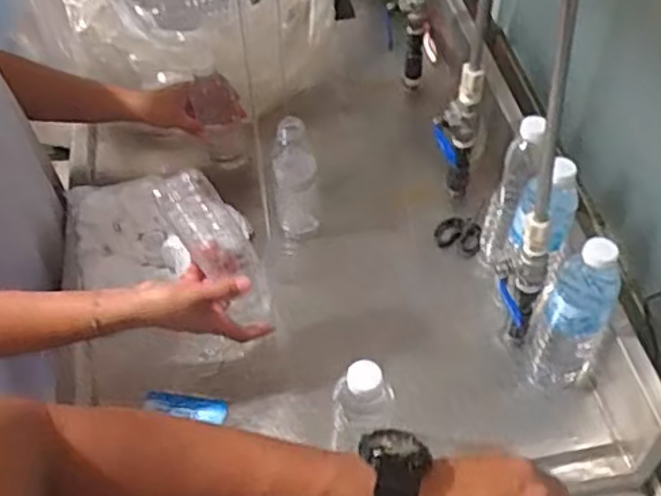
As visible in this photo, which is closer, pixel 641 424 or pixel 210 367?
pixel 641 424

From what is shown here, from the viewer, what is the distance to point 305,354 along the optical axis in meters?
0.885

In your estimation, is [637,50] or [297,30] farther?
[297,30]

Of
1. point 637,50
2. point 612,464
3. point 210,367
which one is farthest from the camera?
point 637,50

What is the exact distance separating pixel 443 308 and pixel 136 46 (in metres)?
0.561

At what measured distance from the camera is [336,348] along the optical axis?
2.893 feet

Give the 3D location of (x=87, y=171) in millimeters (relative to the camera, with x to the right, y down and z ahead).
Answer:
(-361, -113, 1142)

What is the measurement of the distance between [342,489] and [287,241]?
546mm

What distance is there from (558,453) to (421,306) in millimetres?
239

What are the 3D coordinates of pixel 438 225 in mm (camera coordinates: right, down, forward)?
(142, -29, 1005)

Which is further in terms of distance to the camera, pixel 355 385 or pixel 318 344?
pixel 318 344

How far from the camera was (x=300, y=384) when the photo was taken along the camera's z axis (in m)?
0.864

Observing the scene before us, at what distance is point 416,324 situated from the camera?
911 millimetres

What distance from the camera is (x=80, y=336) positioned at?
76.3 centimetres

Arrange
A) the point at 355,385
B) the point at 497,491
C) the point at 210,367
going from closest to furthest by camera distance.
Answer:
1. the point at 497,491
2. the point at 355,385
3. the point at 210,367

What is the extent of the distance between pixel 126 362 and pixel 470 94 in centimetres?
51.7

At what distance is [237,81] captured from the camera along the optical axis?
3.621ft

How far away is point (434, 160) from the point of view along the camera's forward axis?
1.154 meters

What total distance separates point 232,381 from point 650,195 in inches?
23.78

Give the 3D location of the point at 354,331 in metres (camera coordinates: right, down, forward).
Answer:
(0.028, 0.099, 0.905)

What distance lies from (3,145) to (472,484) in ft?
2.379

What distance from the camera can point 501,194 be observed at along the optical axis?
0.900 metres

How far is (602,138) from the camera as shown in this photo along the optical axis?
3.341ft
